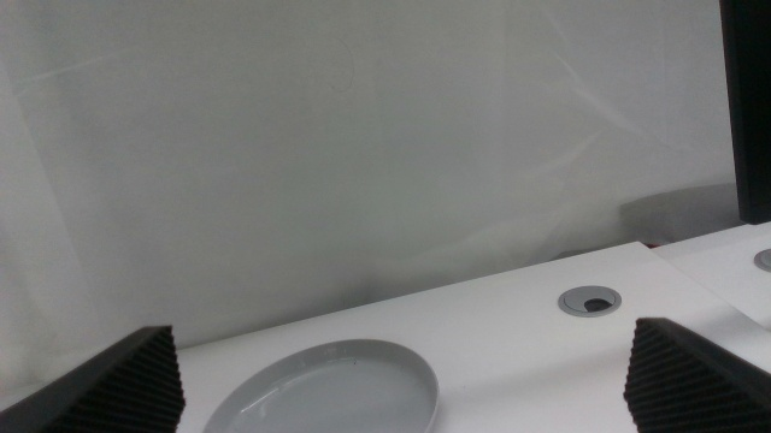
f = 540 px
need to line up on the grey bowl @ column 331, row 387, how much each way left: 55 mm / down: 235 mm
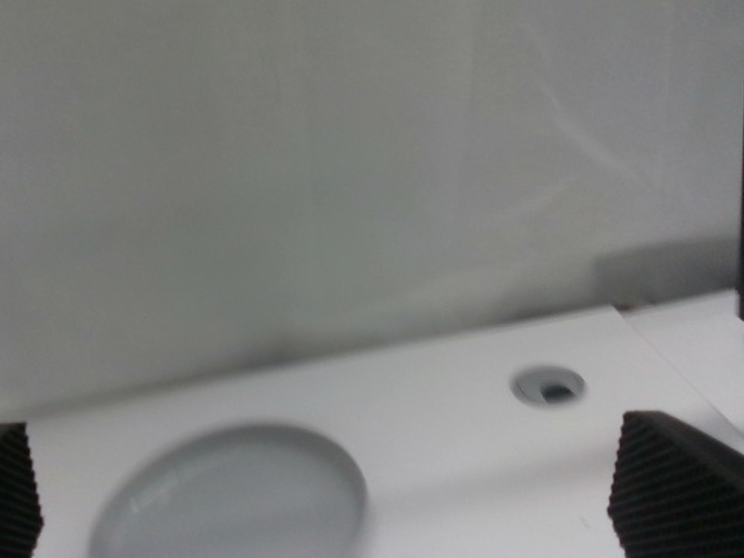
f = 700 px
need to line up on the grey bowl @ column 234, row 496, how much each way left: 56 mm / down: 244 mm
